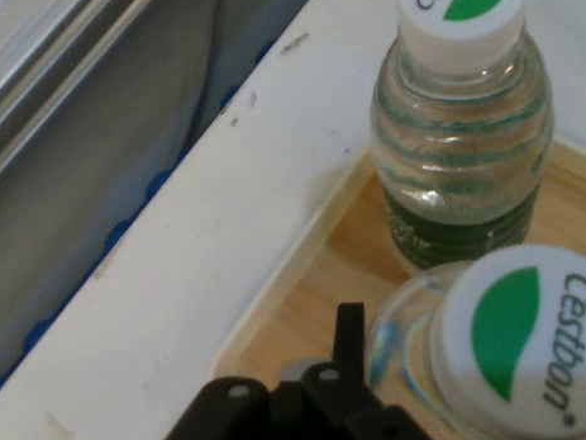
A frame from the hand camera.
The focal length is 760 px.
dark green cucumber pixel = no dark green cucumber visible
pixel (486, 56) z distance from camera = 0.20 m
pixel (557, 199) distance from lens = 0.36 m
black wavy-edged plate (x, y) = can't see any black wavy-edged plate
